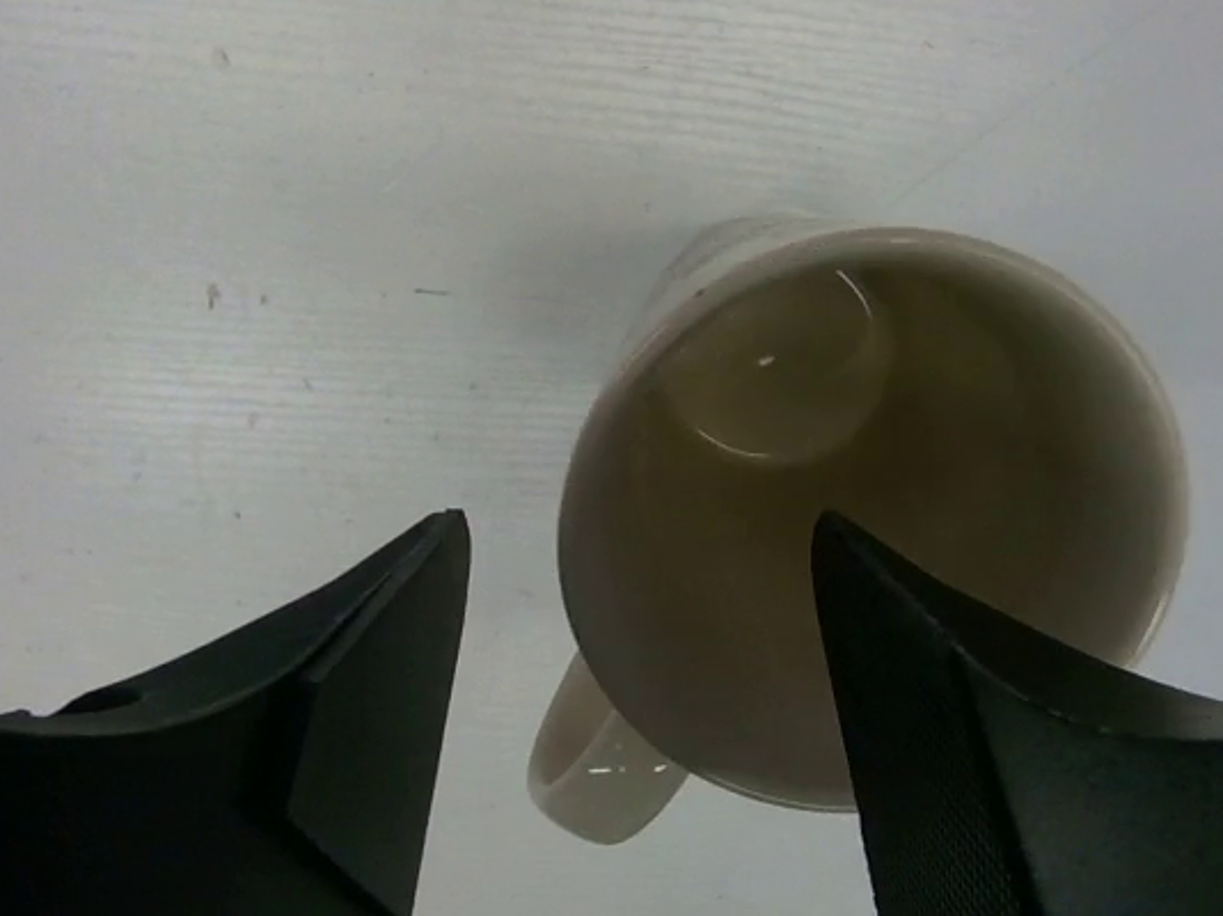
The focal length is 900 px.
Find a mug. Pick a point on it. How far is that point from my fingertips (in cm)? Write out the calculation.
Where the fingertips would meet: at (635, 512), depth ≈ 14.9 cm
Mug: at (917, 383), depth ≈ 23.1 cm
Forward = object depth − fingertip depth = 23.1 − 14.9 = 8.2 cm
Right of the fingertips ≈ 7.1 cm
Down from the fingertips ≈ -2.3 cm
Total distance = √(forward² + right² + down²) = √(8.2² + 7.1² + (-2.3)²) = 11.1 cm
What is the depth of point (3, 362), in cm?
26.0
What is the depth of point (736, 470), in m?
0.25
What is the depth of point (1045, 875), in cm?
6.5
